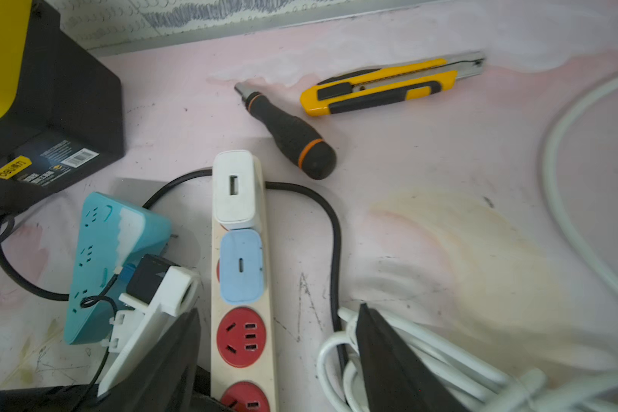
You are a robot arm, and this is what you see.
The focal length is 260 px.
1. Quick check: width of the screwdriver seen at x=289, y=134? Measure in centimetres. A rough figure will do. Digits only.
3
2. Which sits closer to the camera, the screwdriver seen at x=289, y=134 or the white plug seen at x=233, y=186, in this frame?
white plug
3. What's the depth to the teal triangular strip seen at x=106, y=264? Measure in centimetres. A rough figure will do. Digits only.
25
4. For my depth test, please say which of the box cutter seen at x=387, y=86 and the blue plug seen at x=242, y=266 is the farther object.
box cutter
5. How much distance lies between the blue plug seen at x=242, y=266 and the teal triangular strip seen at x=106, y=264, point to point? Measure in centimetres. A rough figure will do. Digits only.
16
